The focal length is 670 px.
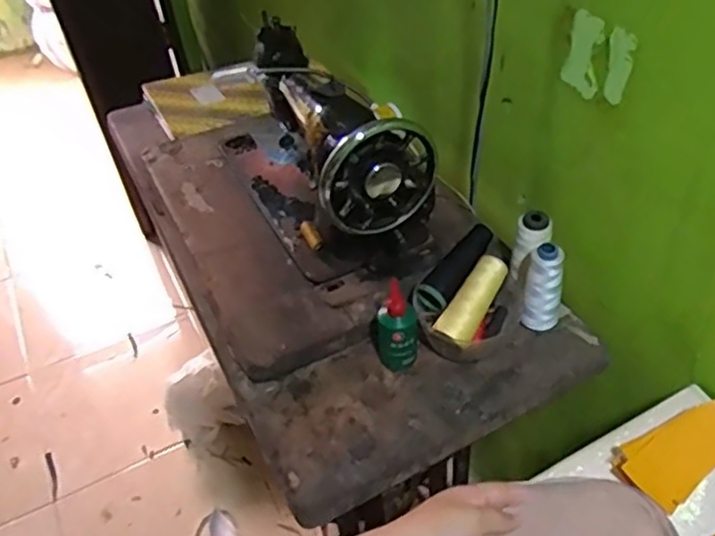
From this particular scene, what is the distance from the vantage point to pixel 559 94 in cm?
73.3

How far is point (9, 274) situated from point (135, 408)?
25.11 inches

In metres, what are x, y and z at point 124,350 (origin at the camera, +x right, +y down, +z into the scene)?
(-0.577, 0.207, 1.760)

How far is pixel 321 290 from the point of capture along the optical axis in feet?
2.659

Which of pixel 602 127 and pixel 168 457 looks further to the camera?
pixel 168 457

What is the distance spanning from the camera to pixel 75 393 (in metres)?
1.694

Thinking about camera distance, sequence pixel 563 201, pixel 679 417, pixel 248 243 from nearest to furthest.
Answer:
pixel 679 417 → pixel 563 201 → pixel 248 243

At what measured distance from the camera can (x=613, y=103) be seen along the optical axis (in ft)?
2.144

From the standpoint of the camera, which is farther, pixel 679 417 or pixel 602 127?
pixel 602 127

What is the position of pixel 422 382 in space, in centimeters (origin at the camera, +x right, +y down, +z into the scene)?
(7.5, 12.6, 73.2)

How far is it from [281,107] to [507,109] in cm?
32.5

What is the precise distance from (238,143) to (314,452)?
54.3 cm

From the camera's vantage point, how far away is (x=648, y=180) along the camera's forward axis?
644 millimetres

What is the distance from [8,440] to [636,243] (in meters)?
1.449

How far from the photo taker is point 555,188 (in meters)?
0.780

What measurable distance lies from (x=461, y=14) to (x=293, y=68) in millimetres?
230

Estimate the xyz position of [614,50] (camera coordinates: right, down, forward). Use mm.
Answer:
(254, -213, 625)

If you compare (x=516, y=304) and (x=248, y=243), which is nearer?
(x=516, y=304)

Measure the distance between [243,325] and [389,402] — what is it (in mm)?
190

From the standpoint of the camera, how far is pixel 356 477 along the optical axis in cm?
65.4

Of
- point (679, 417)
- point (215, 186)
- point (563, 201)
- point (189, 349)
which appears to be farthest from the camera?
point (189, 349)

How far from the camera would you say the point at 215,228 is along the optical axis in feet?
3.026

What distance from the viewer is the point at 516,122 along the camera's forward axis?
0.828 meters
